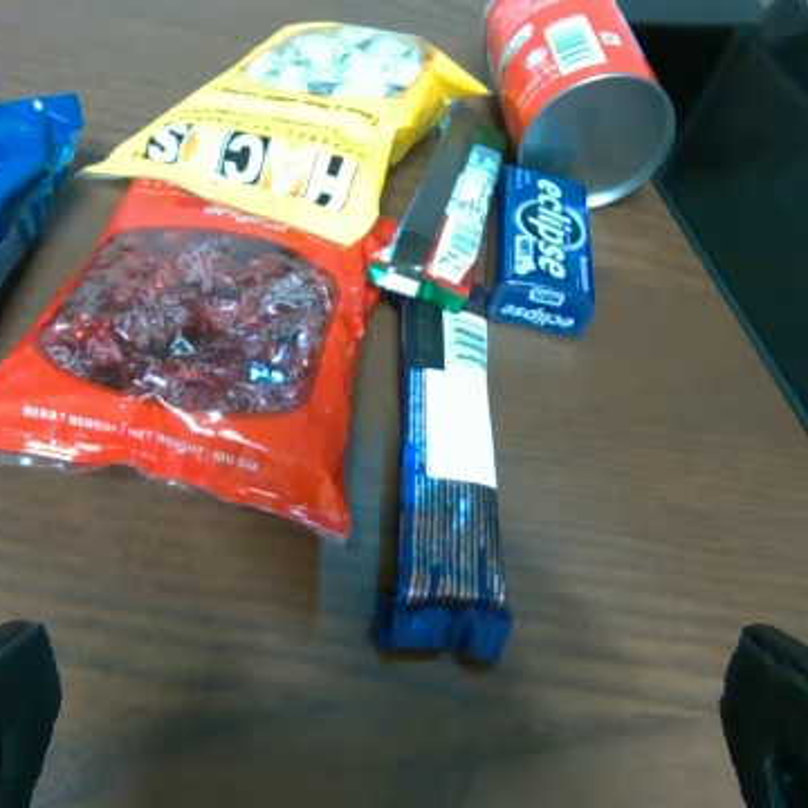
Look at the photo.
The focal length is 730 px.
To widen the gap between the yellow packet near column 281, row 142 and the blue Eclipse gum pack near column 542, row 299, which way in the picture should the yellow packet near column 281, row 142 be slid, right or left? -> Left
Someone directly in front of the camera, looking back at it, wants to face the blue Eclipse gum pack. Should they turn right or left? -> Left
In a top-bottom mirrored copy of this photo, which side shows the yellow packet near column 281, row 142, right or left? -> Left
